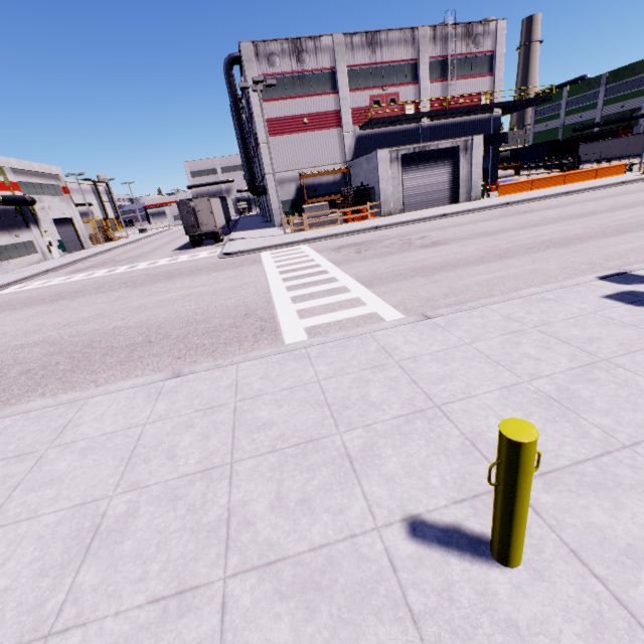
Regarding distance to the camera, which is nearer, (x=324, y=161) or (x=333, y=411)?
(x=333, y=411)

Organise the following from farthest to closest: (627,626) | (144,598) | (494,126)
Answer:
(494,126), (144,598), (627,626)

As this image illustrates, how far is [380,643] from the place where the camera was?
2.08m

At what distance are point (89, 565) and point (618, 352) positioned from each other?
674cm

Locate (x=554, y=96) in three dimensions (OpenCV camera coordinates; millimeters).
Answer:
(50460, -48934, 69750)

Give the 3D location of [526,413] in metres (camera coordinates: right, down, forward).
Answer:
(2.40, 1.07, 3.77)

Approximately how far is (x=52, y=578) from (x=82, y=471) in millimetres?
1384

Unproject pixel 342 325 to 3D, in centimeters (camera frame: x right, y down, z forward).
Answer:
(49, 8, 763)

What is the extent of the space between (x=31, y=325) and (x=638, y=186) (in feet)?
117

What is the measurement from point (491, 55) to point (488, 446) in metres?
41.7

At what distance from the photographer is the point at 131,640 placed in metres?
2.29

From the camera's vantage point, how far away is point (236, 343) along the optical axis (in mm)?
7566

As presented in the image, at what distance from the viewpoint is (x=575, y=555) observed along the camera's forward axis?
2.37m

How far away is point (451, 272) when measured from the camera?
10.3m

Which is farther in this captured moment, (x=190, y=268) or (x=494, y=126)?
(x=494, y=126)

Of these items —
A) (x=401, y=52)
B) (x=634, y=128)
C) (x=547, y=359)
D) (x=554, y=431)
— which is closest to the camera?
(x=554, y=431)

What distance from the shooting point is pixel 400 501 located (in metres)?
2.97

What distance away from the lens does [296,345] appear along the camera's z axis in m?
6.31

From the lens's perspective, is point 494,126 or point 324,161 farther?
point 494,126

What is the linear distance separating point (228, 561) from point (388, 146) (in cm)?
3599

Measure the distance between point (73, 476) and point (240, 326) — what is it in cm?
506

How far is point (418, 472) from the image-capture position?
3236mm

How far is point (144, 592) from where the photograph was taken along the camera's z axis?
8.46 feet
